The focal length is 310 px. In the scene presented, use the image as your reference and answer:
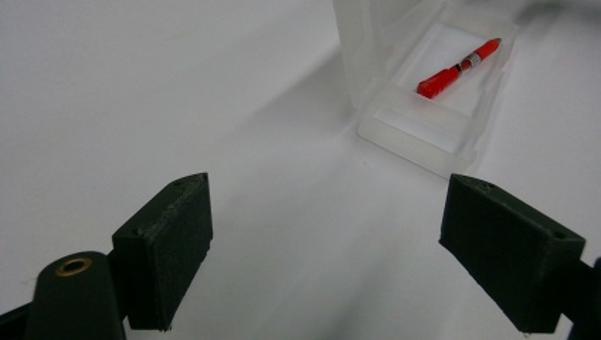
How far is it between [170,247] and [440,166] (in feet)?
0.57

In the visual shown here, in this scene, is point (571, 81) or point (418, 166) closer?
point (418, 166)

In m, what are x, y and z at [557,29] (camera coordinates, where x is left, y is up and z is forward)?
(-0.288, 0.159, 0.343)

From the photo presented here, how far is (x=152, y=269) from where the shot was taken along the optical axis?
64 millimetres

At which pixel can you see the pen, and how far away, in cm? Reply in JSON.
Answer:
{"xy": [457, 68], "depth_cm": 25.2}

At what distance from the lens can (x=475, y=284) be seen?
15.4 cm

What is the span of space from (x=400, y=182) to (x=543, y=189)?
0.10 m

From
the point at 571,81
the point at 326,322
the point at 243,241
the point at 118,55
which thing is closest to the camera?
the point at 326,322

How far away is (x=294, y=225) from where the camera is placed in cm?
16.6

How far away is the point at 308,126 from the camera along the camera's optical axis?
0.698 ft

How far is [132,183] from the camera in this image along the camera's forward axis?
0.570 ft

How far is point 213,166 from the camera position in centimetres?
18.5

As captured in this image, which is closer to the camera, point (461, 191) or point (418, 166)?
point (461, 191)

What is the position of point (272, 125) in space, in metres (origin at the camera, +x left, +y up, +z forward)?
(0.019, 0.031, 0.211)

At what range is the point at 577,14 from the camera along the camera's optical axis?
368mm

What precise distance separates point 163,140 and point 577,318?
201 millimetres

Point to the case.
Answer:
(425,133)

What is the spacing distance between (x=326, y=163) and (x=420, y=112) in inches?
3.63

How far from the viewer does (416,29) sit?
314 millimetres
